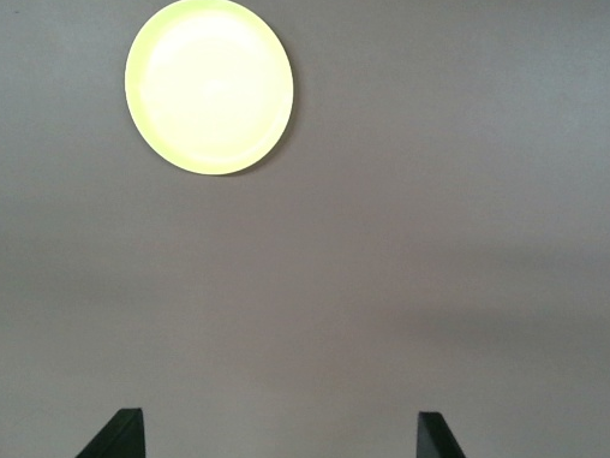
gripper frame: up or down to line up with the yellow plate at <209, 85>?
up

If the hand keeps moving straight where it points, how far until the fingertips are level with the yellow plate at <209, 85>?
approx. 38.3 centimetres

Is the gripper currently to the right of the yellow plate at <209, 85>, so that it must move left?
yes

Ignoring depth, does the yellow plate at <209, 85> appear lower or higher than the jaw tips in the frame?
higher

